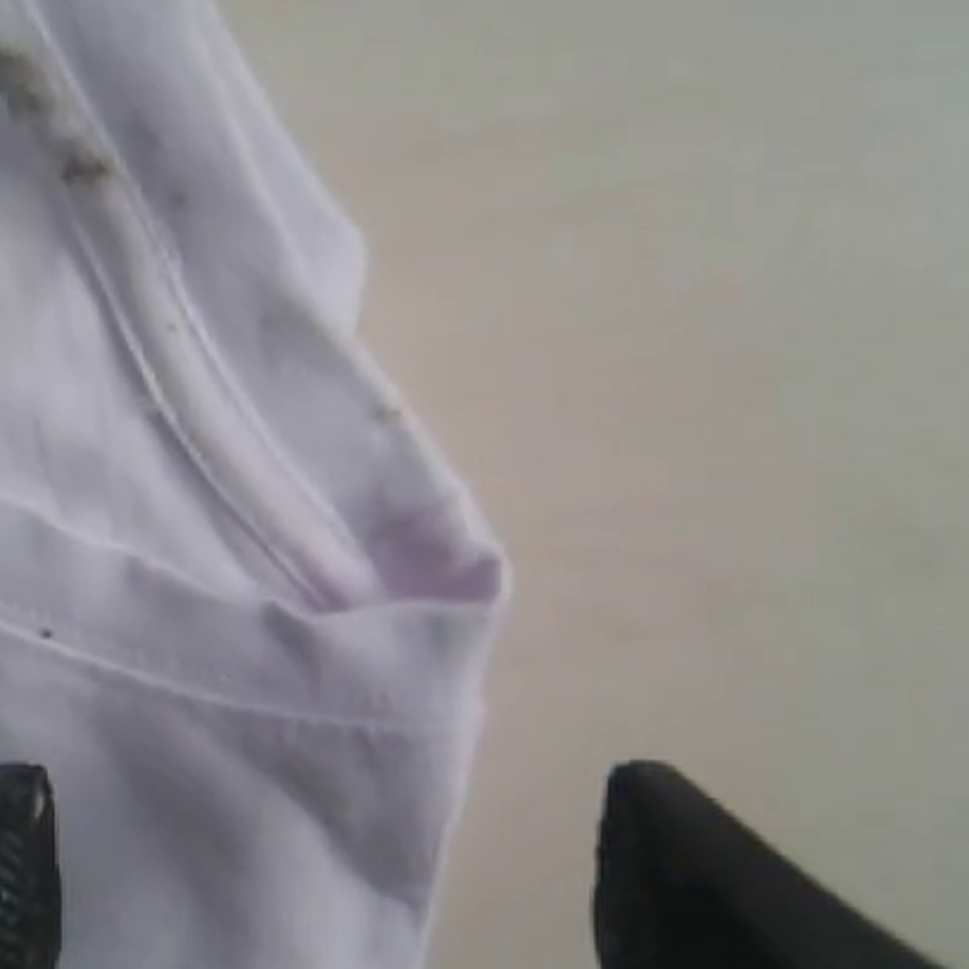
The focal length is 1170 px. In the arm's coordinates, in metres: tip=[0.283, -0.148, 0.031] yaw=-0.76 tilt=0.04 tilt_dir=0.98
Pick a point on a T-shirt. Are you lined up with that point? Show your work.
T-shirt: pixel (41, 473)
Going straight down, the gripper lands at: (332, 679)
Gap right in the picture ≈ -0.040 m
Gap up in the picture ≈ 0.027 m
Picture right, in the arm's axes = (cos(yaw), sin(yaw)) = (cos(-0.76), sin(-0.76)) = (0.725, -0.689)
Picture up, in the arm's axes = (-sin(yaw), cos(yaw)) = (0.689, 0.725)
Move = gap right × picture right + gap up × picture up = -0.040 × (0.725, -0.689) + 0.027 × (0.689, 0.725) = (-0.010, 0.047) m
New position = tip + move = (0.283, -0.148) + (-0.010, 0.047) = (0.273, -0.101) m
Distance to move = √((-0.010)² + 0.047²) = 0.048 m
Lined up (within 0.02 m)? 0.048 ≥ 0.02, so no
